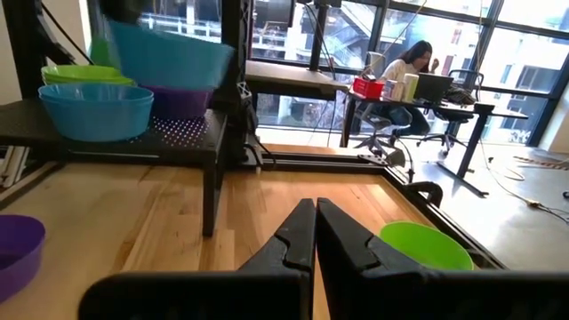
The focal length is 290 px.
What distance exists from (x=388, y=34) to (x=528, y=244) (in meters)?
2.584

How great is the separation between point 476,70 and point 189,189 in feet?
13.962

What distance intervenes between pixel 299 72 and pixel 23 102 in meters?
1.060

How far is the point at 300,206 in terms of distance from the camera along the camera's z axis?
96 mm

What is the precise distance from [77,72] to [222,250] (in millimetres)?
361

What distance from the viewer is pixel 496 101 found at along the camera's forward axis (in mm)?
4029

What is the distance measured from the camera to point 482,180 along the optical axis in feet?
10.405

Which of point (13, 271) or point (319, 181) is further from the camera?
point (319, 181)

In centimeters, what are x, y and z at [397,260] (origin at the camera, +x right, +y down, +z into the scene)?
(2.3, 2.2, 6.2)

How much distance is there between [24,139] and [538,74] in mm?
5326

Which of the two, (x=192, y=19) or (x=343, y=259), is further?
(x=192, y=19)

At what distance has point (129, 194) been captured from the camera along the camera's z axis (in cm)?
49.3

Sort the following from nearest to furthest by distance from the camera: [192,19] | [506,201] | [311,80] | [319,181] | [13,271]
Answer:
[13,271], [319,181], [311,80], [506,201], [192,19]

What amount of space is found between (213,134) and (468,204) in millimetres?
2823

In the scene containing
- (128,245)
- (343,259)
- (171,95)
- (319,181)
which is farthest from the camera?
(319,181)

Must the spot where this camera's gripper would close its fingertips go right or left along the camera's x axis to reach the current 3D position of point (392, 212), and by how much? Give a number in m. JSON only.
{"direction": "right", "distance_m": 0.187}

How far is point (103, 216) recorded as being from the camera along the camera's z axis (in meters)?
0.429

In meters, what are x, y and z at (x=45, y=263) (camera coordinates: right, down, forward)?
(-0.288, 0.121, 0.335)

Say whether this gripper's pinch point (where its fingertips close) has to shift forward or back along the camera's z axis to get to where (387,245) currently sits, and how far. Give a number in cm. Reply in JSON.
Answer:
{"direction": "back", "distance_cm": 4.0}

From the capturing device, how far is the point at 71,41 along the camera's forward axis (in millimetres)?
541

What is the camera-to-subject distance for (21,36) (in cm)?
46.5

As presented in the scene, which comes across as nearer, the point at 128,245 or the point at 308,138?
the point at 128,245

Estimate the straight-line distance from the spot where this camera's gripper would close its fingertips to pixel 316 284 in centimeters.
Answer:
28.8

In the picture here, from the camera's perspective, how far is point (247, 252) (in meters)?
0.400

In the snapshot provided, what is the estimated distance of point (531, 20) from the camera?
364.0 centimetres

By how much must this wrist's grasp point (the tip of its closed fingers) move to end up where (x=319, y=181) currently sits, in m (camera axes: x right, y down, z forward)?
(0.055, 0.028, 0.529)

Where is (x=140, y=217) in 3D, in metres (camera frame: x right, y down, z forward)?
(-0.229, 0.087, 0.439)
